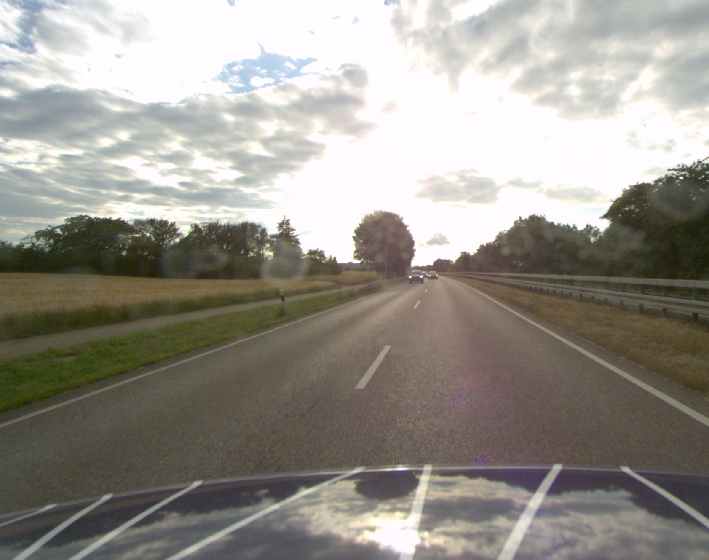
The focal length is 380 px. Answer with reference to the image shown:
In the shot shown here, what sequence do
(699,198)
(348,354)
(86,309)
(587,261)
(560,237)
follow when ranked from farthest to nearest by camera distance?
(560,237)
(587,261)
(699,198)
(86,309)
(348,354)

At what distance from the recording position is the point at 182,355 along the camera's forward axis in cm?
896

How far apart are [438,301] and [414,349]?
458 inches

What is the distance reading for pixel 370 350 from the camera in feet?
27.0

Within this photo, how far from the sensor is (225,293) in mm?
31741

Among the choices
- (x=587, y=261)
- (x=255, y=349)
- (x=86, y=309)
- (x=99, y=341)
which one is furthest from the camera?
(x=587, y=261)

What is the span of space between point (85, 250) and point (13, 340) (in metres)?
55.9

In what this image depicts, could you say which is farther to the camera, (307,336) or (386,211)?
(386,211)

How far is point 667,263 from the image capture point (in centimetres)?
2781

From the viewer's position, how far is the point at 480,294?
23118 mm

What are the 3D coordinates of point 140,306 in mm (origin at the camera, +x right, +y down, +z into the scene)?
(-10078, 1254, 21325)

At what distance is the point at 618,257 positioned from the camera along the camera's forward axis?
37.8 meters

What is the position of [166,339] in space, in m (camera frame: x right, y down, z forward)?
(-6.60, 2.17, 15.83)

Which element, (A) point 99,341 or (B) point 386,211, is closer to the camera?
(A) point 99,341

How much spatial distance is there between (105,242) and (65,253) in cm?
1377

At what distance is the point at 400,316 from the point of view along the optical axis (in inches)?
550

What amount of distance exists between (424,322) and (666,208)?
2381cm

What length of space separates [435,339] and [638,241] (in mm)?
29522

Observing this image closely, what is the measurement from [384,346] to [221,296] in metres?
22.8

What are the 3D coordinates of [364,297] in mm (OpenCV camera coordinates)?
(926, 1129, 25200)

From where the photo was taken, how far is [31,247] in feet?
211

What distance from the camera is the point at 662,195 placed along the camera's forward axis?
25.3m

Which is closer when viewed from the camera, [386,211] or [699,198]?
[699,198]
